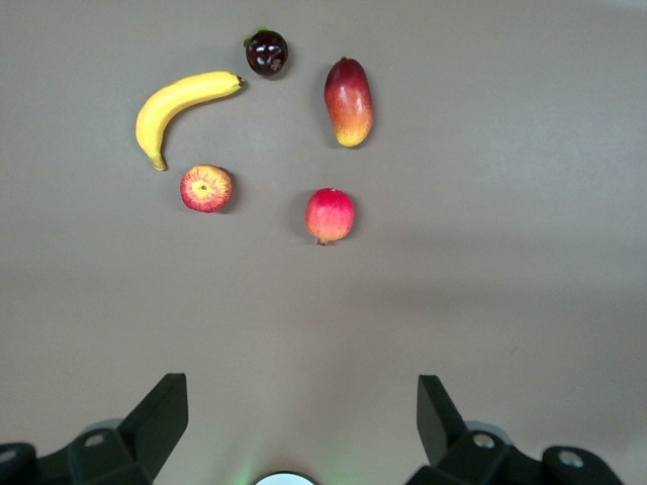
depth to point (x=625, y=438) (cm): 71
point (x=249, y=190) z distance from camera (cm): 63
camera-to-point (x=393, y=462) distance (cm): 72
